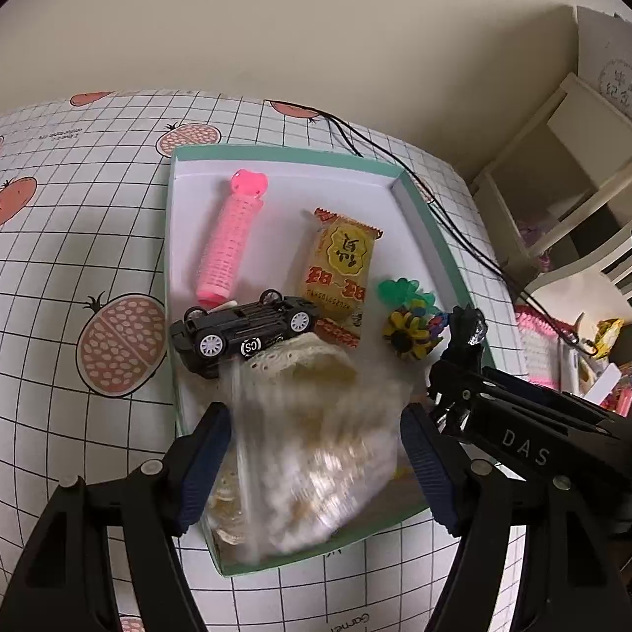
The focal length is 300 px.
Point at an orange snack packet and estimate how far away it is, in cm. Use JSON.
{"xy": [338, 267], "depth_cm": 19.8}
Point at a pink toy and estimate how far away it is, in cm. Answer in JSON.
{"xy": [220, 263], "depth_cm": 17.3}
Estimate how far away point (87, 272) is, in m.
0.167
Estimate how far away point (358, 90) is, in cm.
33.3
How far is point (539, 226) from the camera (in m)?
0.484
